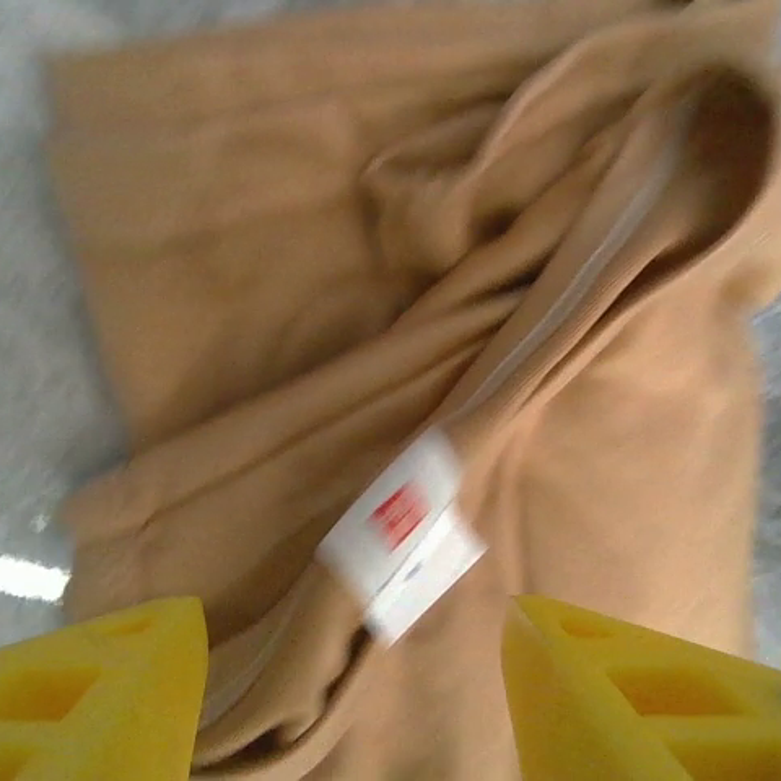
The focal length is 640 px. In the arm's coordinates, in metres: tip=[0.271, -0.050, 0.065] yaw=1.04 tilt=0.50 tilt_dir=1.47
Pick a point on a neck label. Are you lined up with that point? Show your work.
Neck label: pixel (402, 536)
Spot straight below the gripper: (306, 573)
Offset right in the image ~ 0.017 m
Offset up in the image ~ 0.004 m
Image right, in the arm's axes = (cos(yaw), sin(yaw)) = (cos(1.04), sin(1.04)) = (0.506, 0.862)
Image up, in the arm's axes = (-sin(yaw), cos(yaw)) = (-0.862, 0.506)
Move = offset right * image right + offset up * image up = 0.017 * (0.506, 0.862) + 0.004 * (-0.862, 0.506) = (0.005, 0.017) m
New position = tip + move = (0.271, -0.050) + (0.005, 0.017) = (0.276, -0.033) m
Distance to move = sqrt(0.005**2 + 0.017**2) = 0.018 m
Lined up (within 0.02 m)? 0.018 < 0.02, so yes
